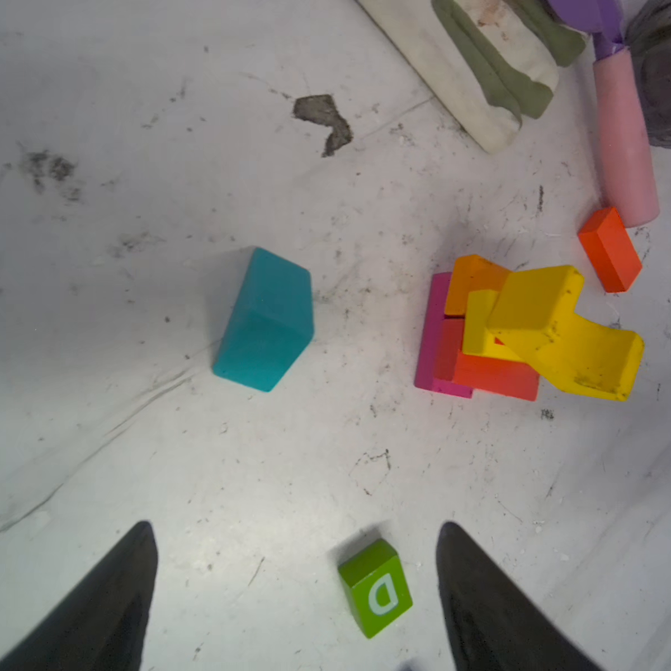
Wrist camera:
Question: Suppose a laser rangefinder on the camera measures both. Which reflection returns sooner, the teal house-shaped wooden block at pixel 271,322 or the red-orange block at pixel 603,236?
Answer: the teal house-shaped wooden block

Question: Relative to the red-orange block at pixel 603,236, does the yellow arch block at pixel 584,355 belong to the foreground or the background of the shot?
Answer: the foreground

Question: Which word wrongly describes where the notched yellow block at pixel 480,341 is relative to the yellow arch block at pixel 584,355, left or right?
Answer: right

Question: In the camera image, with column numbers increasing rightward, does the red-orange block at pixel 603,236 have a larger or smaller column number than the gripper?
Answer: larger

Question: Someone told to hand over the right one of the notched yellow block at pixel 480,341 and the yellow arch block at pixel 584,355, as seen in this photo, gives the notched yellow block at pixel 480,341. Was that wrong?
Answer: yes

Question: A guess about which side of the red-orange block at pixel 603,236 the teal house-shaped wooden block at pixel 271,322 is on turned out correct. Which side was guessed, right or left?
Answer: left

